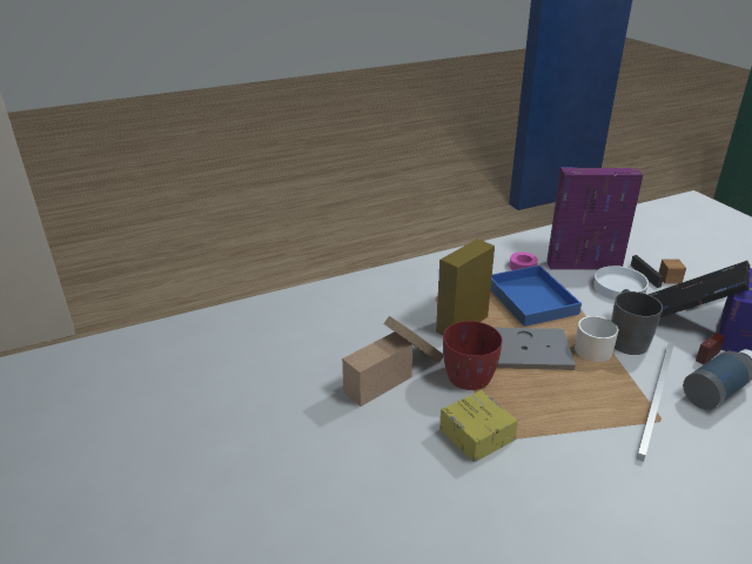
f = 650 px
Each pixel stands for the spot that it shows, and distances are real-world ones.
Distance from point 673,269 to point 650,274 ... 4 centimetres
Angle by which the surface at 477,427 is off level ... 0°
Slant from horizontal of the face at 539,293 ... 0°
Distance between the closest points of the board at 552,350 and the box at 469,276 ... 3 centimetres
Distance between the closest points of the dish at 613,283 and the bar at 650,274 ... 2 centimetres
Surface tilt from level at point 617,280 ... 1°
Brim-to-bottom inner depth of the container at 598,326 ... 5 centimetres
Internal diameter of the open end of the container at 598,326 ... 6 centimetres
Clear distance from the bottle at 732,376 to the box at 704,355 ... 2 centimetres
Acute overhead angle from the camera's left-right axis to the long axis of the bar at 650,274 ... 75°
